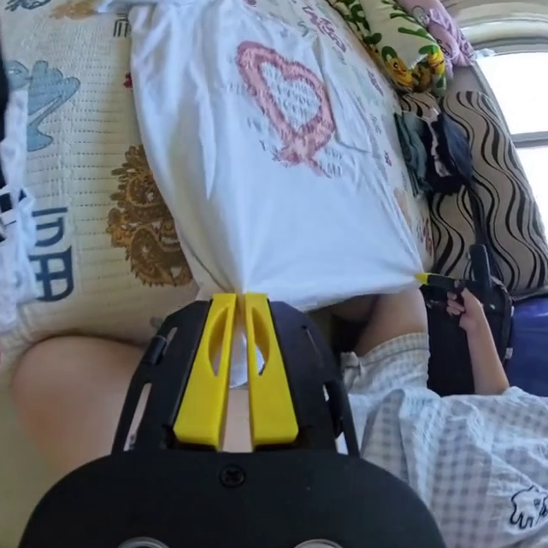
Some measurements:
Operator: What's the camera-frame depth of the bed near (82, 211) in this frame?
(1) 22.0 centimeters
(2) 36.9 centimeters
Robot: 1
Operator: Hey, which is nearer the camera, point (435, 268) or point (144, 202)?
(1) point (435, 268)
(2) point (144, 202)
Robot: 2
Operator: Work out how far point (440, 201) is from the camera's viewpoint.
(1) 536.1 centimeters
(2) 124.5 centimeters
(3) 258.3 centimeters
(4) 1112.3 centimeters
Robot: 2
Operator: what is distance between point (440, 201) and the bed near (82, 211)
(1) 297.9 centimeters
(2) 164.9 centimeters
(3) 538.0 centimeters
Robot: 2
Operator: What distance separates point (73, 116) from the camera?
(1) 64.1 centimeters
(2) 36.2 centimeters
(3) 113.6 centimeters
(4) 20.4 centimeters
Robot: 4
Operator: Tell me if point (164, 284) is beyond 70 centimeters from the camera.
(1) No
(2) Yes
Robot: 1
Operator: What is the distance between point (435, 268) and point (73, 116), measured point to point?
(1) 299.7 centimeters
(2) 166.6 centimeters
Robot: 2
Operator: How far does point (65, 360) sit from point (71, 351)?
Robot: 1.3 centimeters
